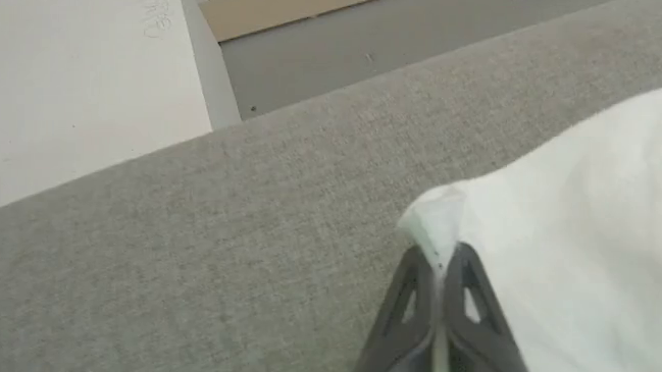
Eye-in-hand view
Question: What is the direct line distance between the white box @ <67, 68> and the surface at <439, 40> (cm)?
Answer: 42.4 centimetres

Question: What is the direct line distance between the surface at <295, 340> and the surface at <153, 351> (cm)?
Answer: 3.7 centimetres

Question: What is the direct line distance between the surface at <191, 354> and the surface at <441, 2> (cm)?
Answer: 67.6 centimetres

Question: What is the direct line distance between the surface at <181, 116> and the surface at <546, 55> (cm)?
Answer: 36.4 centimetres

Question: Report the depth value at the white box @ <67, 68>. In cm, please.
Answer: 52.8 centimetres

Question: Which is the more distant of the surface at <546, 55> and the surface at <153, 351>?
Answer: the surface at <546, 55>

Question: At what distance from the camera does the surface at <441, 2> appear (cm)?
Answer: 70.7 centimetres

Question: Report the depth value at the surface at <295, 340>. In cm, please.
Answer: 12.8 centimetres

